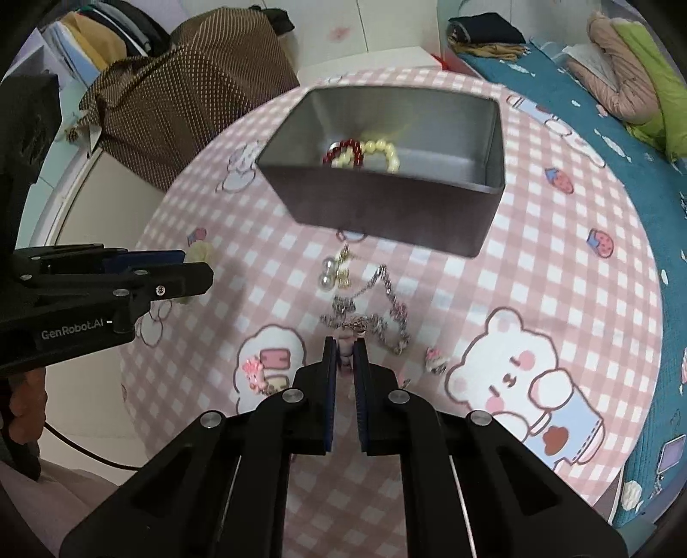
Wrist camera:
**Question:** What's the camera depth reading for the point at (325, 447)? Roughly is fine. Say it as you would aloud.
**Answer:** Seven centimetres

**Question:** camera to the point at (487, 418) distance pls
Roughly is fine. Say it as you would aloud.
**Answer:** Six centimetres

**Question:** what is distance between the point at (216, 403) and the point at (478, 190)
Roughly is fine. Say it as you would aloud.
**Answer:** Twenty-one centimetres

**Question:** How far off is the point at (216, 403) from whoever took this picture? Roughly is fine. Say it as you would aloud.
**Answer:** Seventeen centimetres

